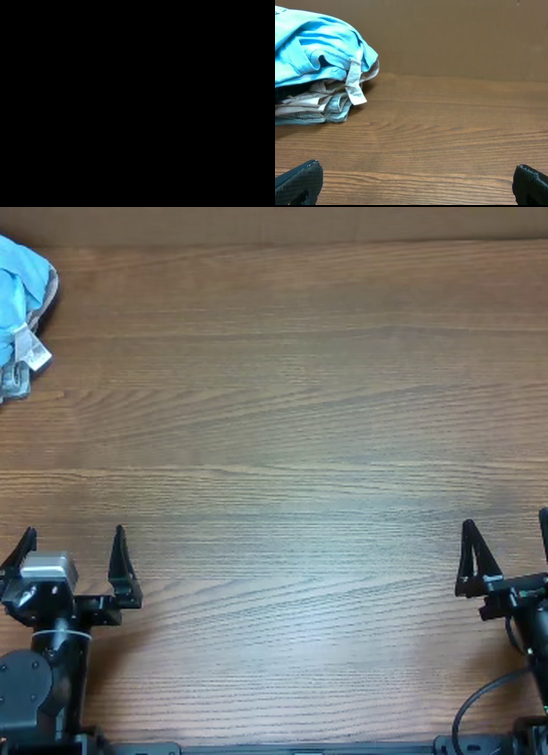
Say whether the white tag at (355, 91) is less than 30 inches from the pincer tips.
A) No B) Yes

B)

